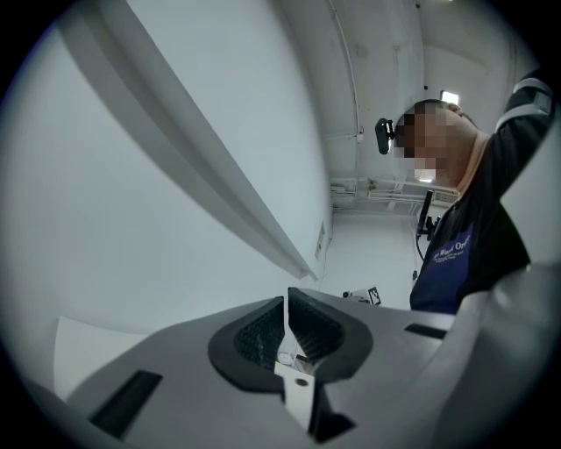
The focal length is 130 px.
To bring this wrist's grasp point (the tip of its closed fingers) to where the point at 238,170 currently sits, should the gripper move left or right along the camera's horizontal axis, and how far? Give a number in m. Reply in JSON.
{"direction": "left", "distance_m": 0.179}

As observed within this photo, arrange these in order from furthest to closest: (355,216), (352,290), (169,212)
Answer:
(355,216) → (352,290) → (169,212)

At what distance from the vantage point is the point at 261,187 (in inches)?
23.23

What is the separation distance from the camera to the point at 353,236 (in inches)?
101.45

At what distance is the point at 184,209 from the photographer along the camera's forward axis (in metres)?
0.442

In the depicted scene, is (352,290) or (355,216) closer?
(352,290)

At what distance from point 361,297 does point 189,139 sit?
781mm

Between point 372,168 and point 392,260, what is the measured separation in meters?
1.736

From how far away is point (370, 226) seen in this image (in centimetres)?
254.0

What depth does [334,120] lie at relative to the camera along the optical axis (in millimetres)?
1438

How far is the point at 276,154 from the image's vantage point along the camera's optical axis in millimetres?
673

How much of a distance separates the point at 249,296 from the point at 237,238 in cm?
44.2

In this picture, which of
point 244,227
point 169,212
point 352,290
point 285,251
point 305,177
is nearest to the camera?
point 169,212

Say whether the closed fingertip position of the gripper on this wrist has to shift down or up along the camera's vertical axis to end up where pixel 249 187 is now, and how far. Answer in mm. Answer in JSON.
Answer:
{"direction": "up", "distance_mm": 212}

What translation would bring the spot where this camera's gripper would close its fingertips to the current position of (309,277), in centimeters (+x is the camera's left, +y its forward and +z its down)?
(-40.3, 183.7, 78.2)

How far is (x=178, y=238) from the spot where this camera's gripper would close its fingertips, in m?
0.516

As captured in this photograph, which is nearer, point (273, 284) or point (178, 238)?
point (178, 238)

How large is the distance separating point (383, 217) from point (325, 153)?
6.423ft

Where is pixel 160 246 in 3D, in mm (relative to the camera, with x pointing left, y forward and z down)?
(434, 366, 82)

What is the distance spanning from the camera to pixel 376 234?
7.891 feet

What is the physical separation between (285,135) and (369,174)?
7.030ft

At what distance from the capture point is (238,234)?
2.383ft

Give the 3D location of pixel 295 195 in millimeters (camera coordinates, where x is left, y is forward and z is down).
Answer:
(-92, 959, -206)

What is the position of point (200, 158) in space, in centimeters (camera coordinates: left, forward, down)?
(34.6, 46.5, -27.4)

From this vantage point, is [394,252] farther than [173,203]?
Yes

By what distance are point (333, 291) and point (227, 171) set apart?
2472mm

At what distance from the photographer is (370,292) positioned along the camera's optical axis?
0.286 metres
